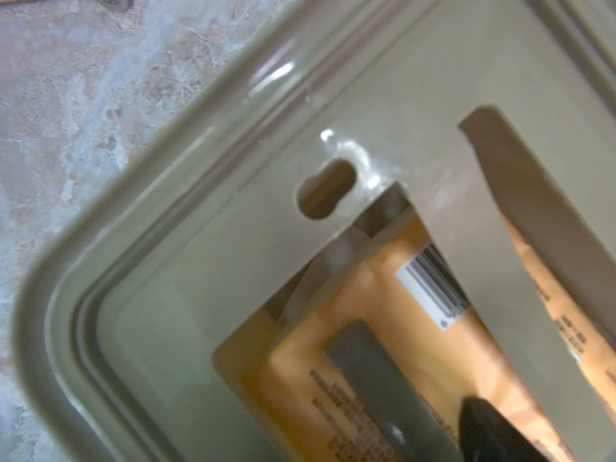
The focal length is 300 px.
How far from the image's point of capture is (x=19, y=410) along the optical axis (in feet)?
0.54

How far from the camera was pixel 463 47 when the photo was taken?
0.07 meters

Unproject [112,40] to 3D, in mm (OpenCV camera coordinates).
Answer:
(-93, -85, 160)

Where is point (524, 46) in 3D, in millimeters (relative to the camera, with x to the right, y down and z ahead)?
(53, -42, 70)

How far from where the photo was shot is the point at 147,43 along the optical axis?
0.16m

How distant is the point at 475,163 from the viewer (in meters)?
0.07

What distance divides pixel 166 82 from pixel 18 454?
189 mm

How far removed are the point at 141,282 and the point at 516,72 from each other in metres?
0.10

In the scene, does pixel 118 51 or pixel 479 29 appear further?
pixel 118 51

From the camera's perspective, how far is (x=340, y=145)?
77mm

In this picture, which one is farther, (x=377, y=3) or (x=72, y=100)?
(x=72, y=100)

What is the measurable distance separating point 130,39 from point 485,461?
0.21 m

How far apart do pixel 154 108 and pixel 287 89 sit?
107 millimetres

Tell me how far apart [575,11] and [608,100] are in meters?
0.02

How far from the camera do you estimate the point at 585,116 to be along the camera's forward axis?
0.225 feet

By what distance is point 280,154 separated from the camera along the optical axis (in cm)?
7.8

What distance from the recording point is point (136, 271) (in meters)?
0.08

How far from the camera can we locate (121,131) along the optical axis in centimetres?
15.9

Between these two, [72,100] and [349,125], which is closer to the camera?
[349,125]

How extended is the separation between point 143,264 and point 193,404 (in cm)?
3.4

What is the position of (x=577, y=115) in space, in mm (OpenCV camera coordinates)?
(66, -26, 69)
